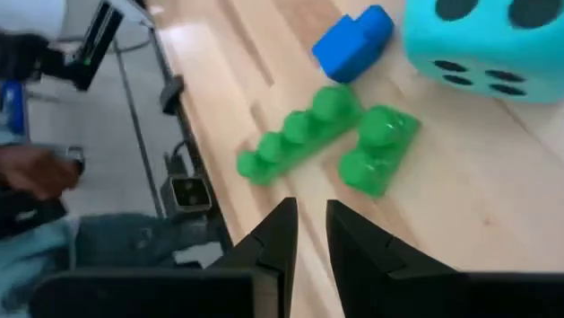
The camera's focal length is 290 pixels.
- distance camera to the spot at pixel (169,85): 0.413 m
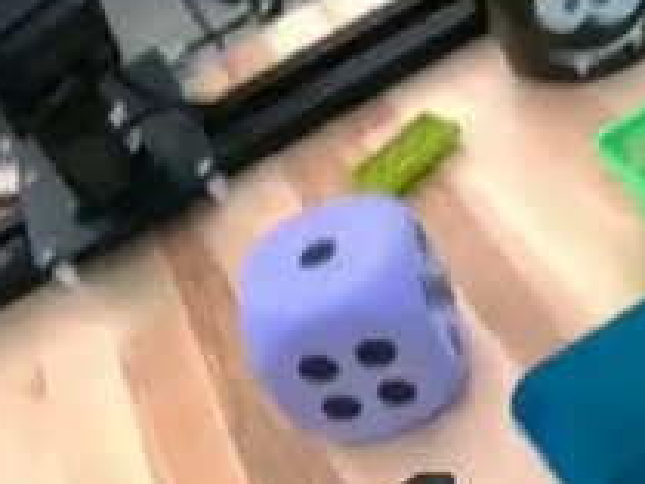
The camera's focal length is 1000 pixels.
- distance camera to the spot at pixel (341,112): 0.676 m
